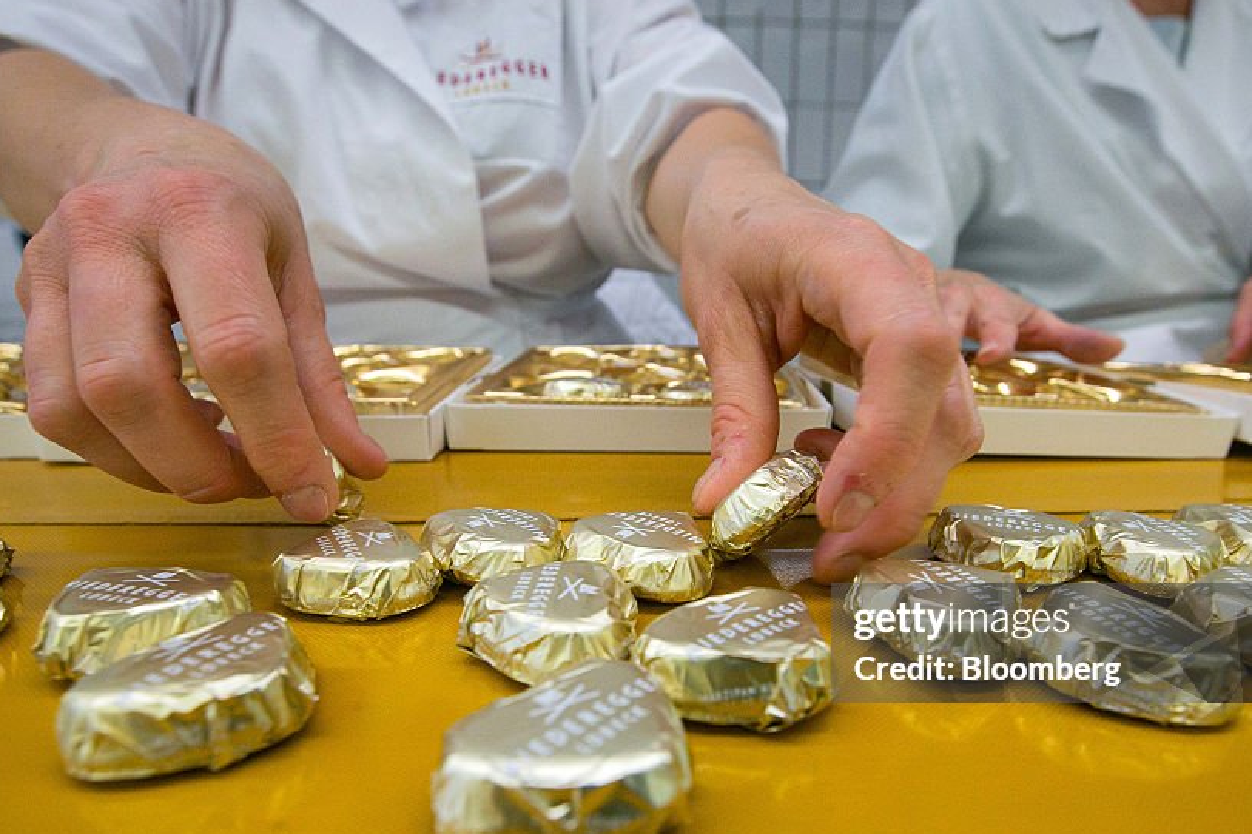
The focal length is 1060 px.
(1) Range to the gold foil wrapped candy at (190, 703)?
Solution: roughly 20.8 cm
